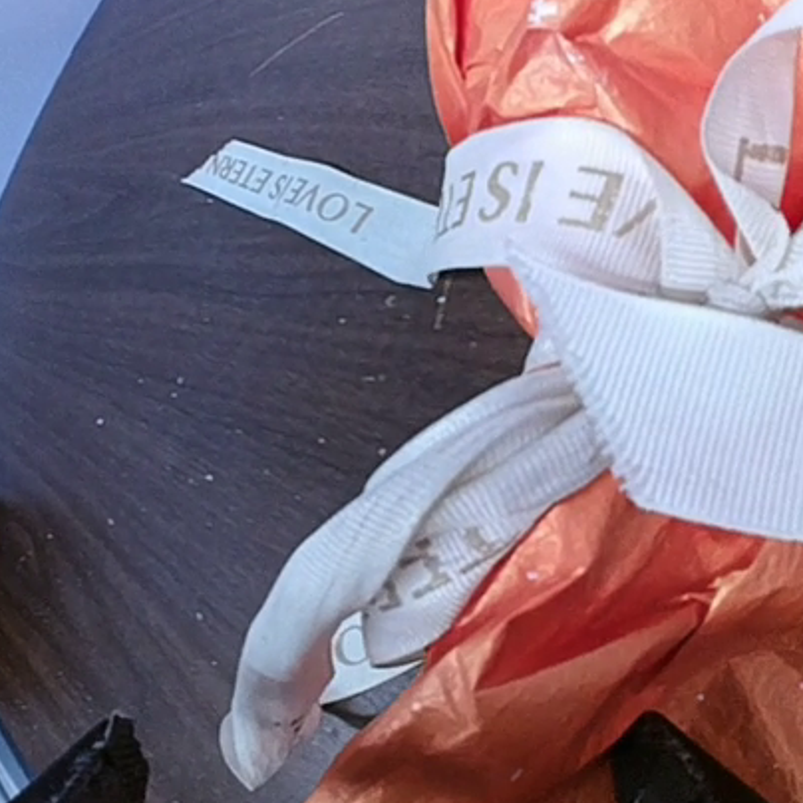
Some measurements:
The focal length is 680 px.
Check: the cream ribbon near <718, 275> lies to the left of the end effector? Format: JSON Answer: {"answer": false}
